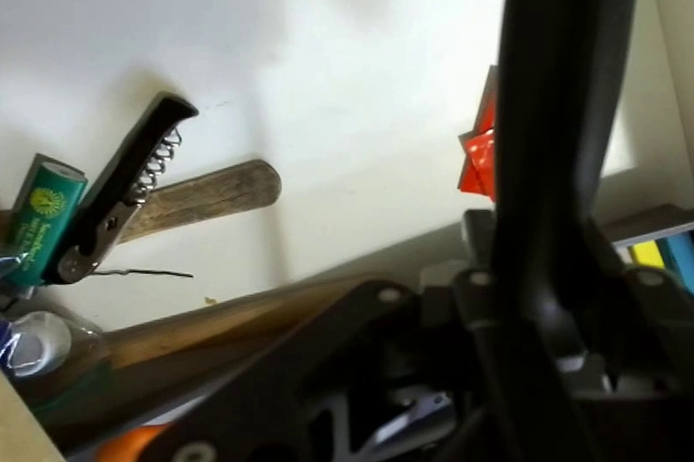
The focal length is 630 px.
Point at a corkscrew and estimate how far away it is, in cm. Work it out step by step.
Location: (120, 192)
Endpoints: (58, 282), (184, 99)
Apparent size = sqrt((184 - 58)^2 + (282 - 99)^2) = 222 px
True size ≈ 13.0 cm
Depth = focal length * true size / apparent size = 630 * 13.0 / 222 = 36.9 cm
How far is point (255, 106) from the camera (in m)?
0.360
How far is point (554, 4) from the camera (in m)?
0.122
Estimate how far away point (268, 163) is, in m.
0.372
